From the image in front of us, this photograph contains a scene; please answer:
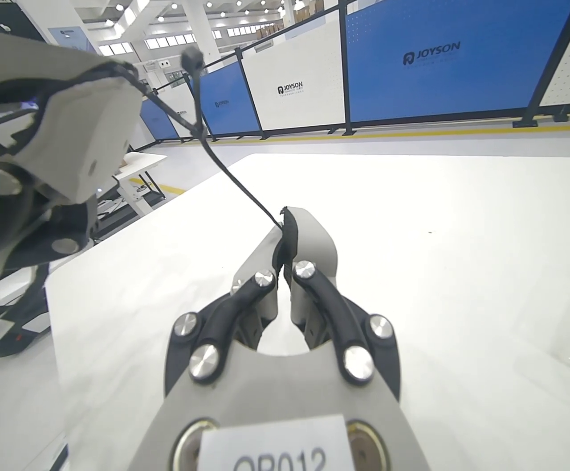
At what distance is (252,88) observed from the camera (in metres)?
2.716

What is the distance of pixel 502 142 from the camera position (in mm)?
1403

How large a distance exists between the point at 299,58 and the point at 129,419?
2.834 m

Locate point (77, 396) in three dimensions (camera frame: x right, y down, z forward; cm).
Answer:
(-20.9, 16.9, 19.3)

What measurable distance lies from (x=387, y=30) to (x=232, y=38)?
165.43 inches

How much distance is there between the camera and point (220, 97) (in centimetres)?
312.3

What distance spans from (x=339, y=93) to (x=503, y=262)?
2473 millimetres

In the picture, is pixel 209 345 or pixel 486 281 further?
pixel 486 281

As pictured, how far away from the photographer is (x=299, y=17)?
4221mm

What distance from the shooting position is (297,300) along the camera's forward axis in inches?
3.53

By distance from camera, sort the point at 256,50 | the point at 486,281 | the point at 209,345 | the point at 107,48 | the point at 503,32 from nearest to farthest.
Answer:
the point at 209,345 < the point at 486,281 < the point at 503,32 < the point at 256,50 < the point at 107,48

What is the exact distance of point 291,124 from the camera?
2734 millimetres

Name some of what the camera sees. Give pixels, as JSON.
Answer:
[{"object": "black zip tie", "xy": [231, 177]}]

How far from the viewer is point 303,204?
1.188 feet

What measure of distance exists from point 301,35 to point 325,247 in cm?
274.8

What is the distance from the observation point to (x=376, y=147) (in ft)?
6.101

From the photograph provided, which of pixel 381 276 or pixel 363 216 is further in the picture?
pixel 363 216

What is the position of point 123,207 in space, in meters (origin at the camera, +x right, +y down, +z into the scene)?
(-1.815, -0.193, 2.172)
